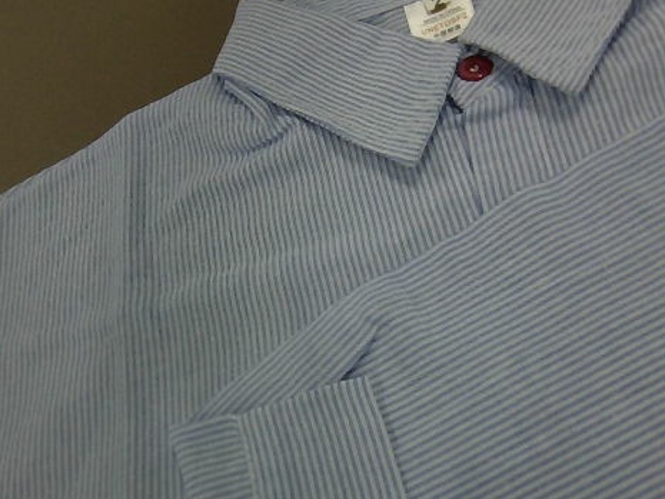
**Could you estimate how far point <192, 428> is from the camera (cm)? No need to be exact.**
21

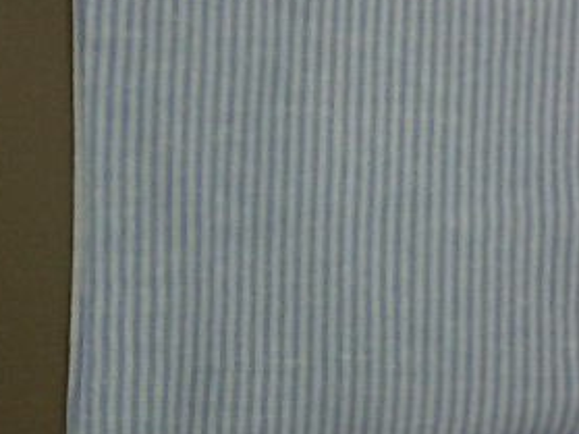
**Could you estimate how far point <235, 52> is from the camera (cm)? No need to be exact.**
16

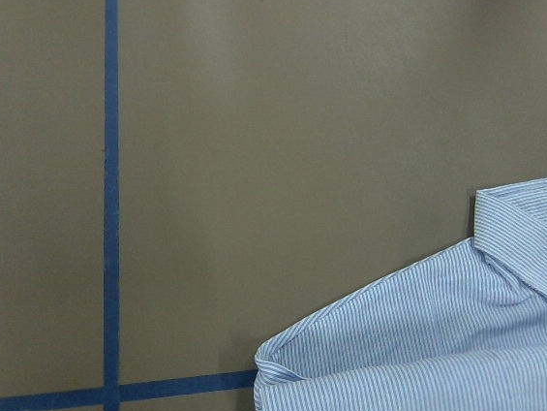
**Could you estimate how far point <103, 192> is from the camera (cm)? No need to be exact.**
31

